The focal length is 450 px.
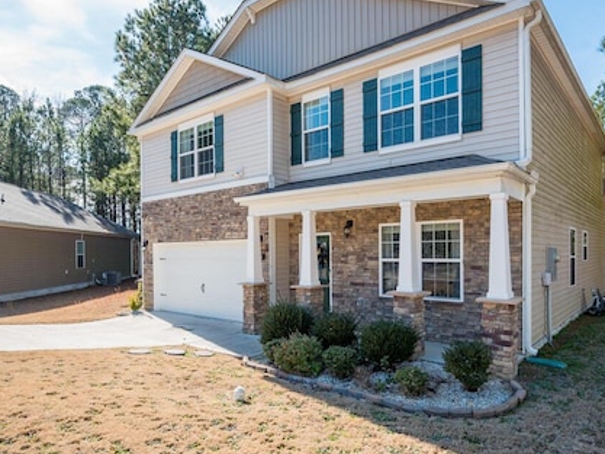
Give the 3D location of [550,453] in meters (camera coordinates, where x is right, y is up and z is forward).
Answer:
(2.37, -2.16, 4.10)

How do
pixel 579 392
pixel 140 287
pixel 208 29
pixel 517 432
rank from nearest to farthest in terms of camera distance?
1. pixel 517 432
2. pixel 579 392
3. pixel 140 287
4. pixel 208 29

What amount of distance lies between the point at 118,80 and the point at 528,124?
69.7 feet

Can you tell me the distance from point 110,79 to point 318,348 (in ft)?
71.2

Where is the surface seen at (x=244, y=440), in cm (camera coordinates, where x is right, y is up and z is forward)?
(-54, -207, 456)

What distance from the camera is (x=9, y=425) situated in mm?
4892

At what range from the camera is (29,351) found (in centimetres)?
840

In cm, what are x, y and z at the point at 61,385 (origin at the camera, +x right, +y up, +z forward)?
(-306, -203, 631)

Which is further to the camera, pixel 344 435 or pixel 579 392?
pixel 579 392

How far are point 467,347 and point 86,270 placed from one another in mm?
20499

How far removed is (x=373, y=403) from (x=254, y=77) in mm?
7775

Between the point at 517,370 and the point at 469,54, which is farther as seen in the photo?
the point at 469,54

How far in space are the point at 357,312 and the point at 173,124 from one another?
7517 mm

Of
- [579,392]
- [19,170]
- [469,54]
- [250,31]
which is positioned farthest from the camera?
[19,170]

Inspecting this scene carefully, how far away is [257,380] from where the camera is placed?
22.0 ft

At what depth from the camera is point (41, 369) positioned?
7.18 meters

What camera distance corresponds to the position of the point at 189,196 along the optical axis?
1248 centimetres

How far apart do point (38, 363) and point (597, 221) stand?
15.7m

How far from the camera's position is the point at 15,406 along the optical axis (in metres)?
5.40

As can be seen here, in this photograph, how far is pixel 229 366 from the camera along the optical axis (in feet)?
24.6

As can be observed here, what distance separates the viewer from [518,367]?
658 centimetres

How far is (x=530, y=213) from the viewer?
7143 mm
